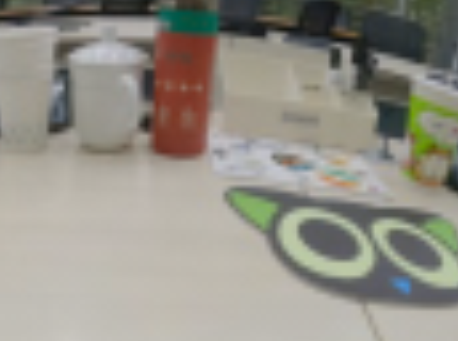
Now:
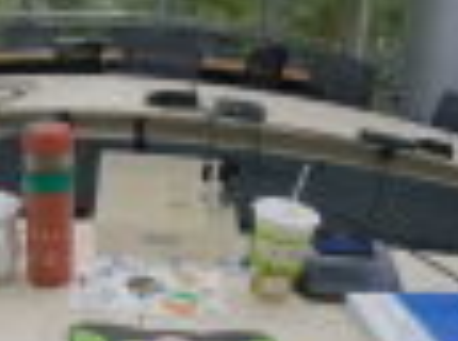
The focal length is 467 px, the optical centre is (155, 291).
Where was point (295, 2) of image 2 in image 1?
out of view
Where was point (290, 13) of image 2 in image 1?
out of view
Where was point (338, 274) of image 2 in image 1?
out of view
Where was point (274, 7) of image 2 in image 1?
out of view
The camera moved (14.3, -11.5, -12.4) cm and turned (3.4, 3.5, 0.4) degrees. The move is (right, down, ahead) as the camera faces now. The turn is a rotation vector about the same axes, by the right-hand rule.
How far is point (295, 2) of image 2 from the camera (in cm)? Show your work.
In image 1: out of view, so can't triangulate
Estimated depth ≈ 452.4 cm
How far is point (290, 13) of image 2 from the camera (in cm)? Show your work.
In image 1: out of view, so can't triangulate
Estimated depth ≈ 460.0 cm
